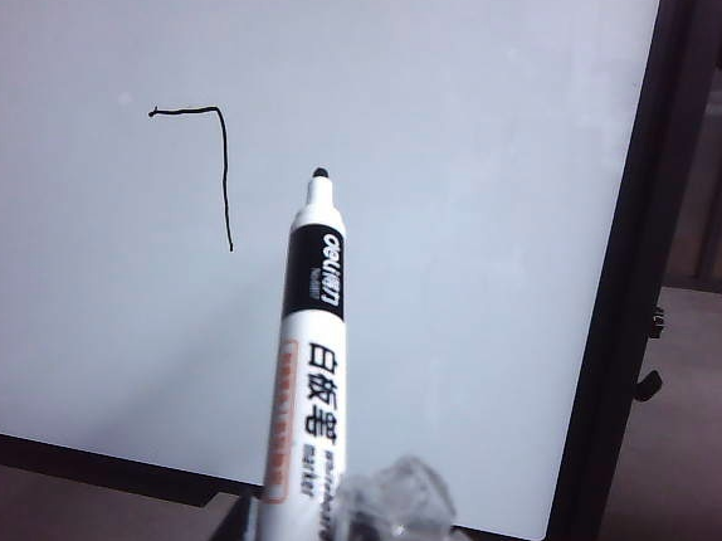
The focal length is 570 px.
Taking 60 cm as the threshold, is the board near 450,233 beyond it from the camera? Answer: no
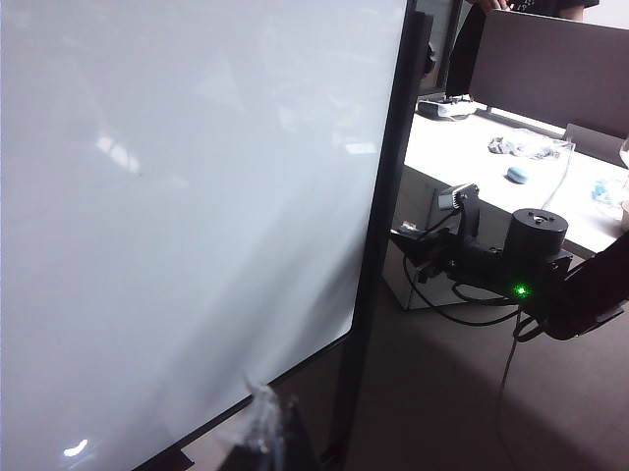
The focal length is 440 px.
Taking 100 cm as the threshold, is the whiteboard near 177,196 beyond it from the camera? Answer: no
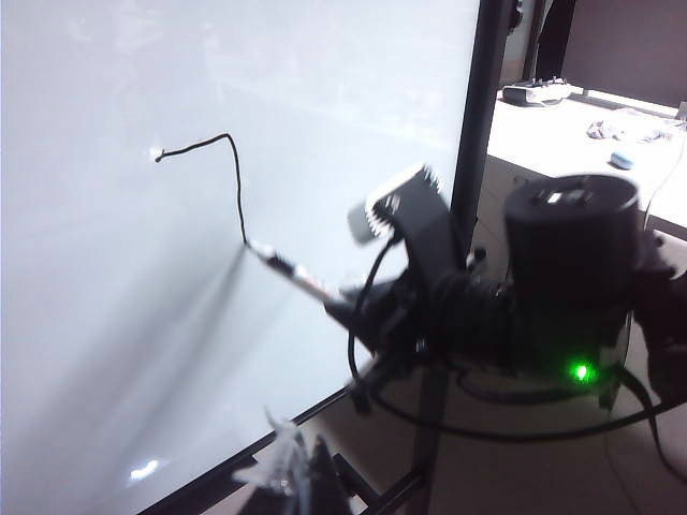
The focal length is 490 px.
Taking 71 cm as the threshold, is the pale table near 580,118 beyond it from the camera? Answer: yes
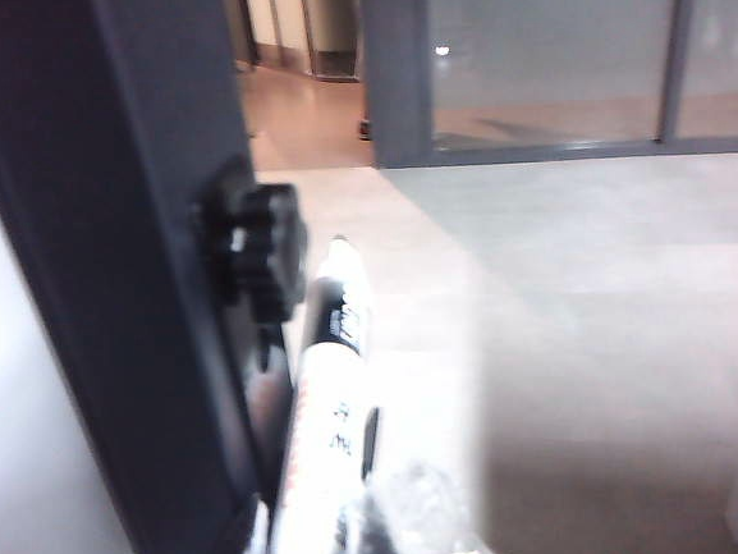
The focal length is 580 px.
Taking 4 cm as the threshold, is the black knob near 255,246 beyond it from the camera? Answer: yes
